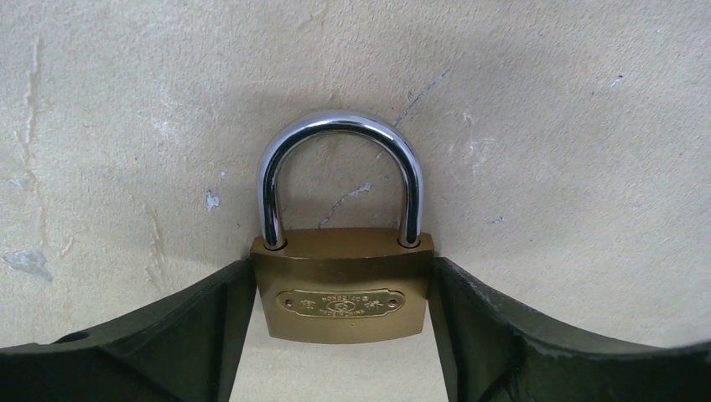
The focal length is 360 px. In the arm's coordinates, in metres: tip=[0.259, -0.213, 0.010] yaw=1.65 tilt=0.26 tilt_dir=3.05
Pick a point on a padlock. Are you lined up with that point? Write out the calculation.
Padlock: at (344, 275)
Where the gripper would land: (342, 265)
Offset right in the image ≈ 0.002 m
Offset up in the image ≈ 0.007 m, after correcting for the viewing angle (in raw pixels, the point is below the landing spot)
Image right, in the arm's axes = (cos(yaw), sin(yaw)) = (cos(1.65), sin(1.65)) = (-0.079, 0.997)
Image up, in the arm's axes = (-sin(yaw), cos(yaw)) = (-0.997, -0.079)
Move = offset right * image right + offset up * image up = 0.002 * (-0.079, 0.997) + 0.007 * (-0.997, -0.079) = (-0.007, 0.001) m
Goal = tip + move = (0.259, -0.213) + (-0.007, 0.001) = (0.252, -0.212) m
Length of the move = sqrt((-0.007)^2 + 0.001^2) = 0.007 m
Lined up (within 0.02 m)? 0.007 < 0.02, so yes
